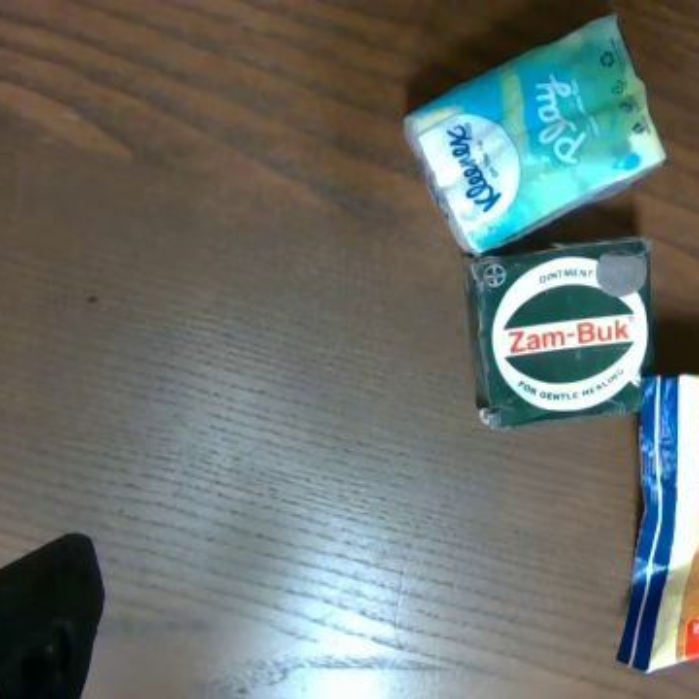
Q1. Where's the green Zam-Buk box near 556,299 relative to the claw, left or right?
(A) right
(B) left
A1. A

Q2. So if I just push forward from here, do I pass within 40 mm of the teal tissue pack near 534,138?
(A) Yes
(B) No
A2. B

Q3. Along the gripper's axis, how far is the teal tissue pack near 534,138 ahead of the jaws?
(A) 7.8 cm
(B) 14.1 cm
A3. B

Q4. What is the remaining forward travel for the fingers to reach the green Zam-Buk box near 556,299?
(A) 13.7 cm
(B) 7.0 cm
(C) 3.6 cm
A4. A

